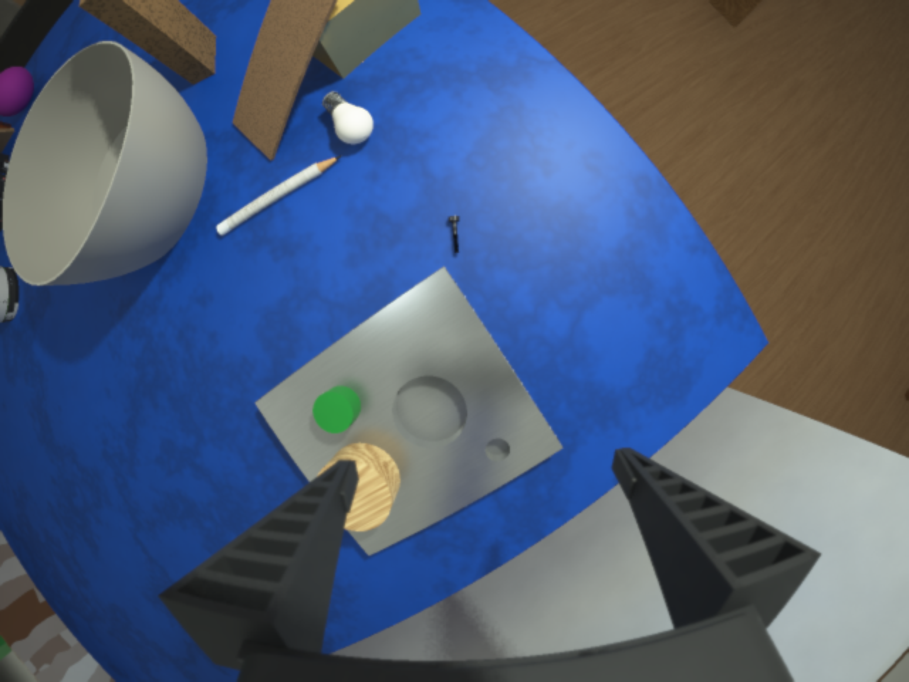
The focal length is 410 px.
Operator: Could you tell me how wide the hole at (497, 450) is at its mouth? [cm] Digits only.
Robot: 1.5
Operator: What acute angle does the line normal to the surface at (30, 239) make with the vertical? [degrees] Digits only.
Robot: 87
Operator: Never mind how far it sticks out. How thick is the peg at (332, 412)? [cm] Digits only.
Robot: 2.5
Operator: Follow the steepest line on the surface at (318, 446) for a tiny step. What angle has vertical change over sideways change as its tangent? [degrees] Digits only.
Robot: 0
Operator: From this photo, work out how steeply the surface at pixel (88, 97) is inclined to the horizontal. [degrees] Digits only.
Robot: 84
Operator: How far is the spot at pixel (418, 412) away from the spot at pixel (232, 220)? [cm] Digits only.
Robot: 18.5
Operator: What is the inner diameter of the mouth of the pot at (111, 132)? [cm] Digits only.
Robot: 16.7
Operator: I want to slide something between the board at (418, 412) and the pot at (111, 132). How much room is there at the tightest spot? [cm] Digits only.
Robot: 13.2
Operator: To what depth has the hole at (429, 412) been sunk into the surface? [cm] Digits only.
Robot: 1.3
